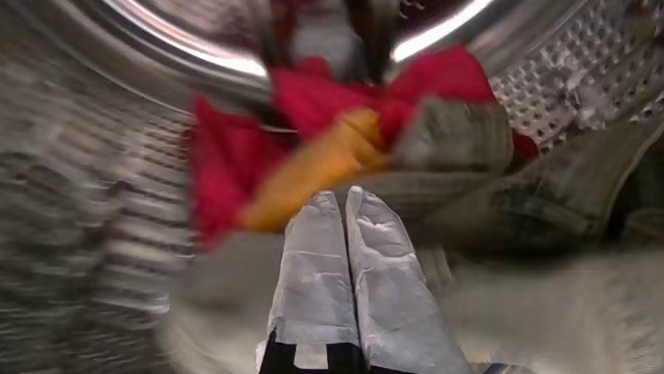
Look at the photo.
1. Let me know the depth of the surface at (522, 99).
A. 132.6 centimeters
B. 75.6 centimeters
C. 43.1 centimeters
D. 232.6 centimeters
C
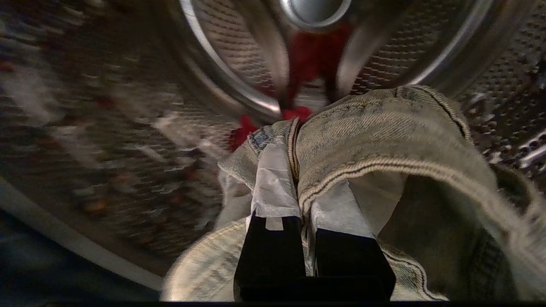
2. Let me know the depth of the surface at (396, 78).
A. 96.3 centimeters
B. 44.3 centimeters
B
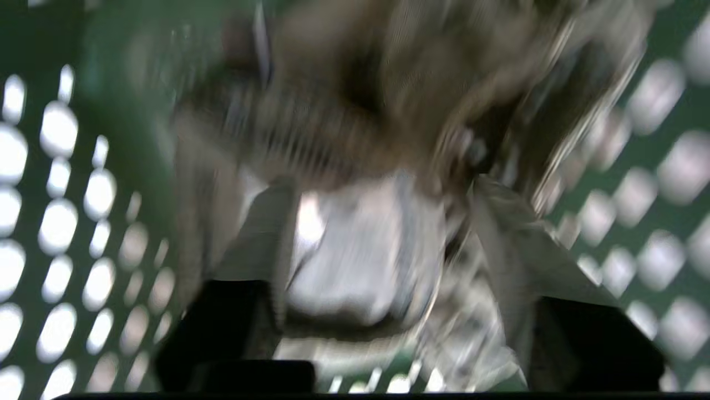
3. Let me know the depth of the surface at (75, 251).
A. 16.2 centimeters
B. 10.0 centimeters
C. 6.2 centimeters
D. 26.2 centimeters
D
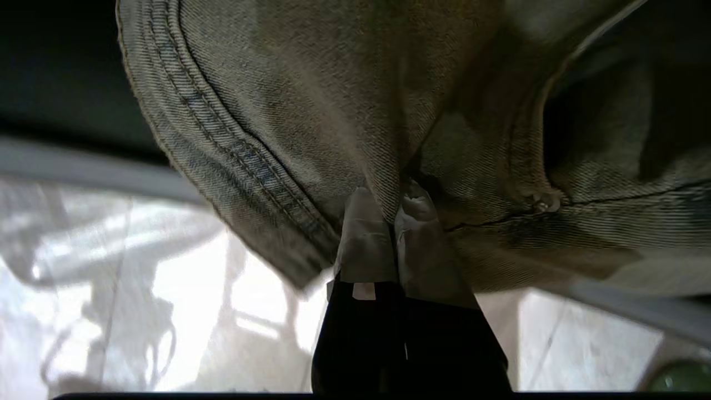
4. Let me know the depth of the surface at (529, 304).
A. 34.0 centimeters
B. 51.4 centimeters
B
